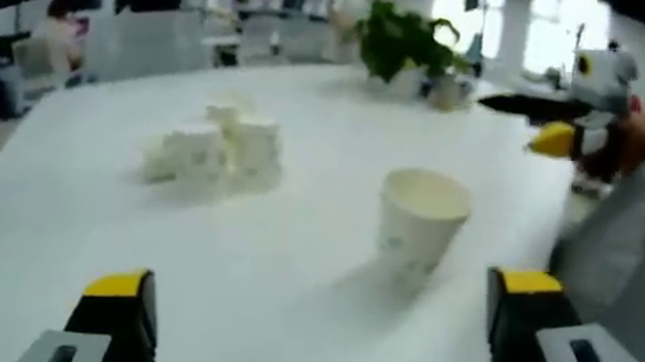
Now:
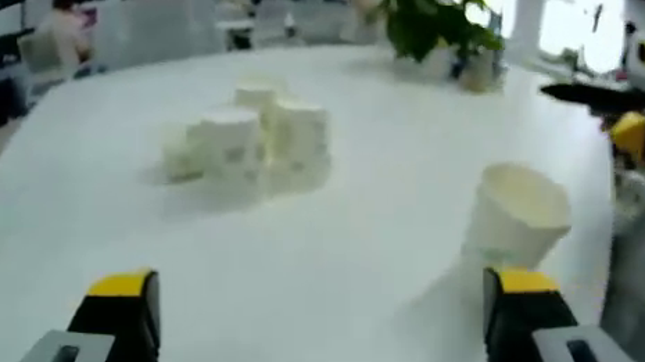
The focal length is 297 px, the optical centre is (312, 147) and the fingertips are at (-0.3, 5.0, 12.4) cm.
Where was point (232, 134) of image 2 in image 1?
[197, 143]
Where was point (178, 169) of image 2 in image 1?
[156, 171]
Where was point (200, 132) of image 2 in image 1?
[173, 141]
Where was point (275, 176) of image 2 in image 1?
[235, 181]
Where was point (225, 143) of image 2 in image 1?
[192, 149]
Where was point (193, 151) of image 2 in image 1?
[169, 157]
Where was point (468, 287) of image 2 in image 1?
[381, 277]
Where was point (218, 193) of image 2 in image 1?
[186, 192]
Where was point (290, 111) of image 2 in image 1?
[246, 126]
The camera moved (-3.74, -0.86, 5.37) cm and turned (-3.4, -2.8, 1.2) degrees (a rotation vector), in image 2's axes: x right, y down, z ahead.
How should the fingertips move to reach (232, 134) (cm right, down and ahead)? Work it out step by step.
Match in image 1: (197, 143)
Lens distortion: too large to triangulate
Depth by eye ≈ 23.6 cm
Right of the camera ≈ -6.6 cm
Down from the camera ≈ -1.0 cm
Offset = (right, down, depth) − fingertips = (-6.6, -1.0, 23.6) − (-0.3, 5.0, 12.4) = (-6.3, -6.0, 11.2) cm
Would the fingertips close on that exact spot? no
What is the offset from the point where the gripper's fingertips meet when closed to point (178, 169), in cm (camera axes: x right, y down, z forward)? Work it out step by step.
Match in image 1: (156, 171)
Lens distortion: too large to triangulate
Depth by eye ≈ 28.9 cm
Right of the camera ≈ -14.2 cm
Down from the camera ≈ 2.4 cm
Offset = (right, down, depth) − fingertips = (-14.2, 2.4, 28.9) − (-0.3, 5.0, 12.4) = (-13.9, -2.6, 16.5) cm
Would the fingertips close on that exact spot? no
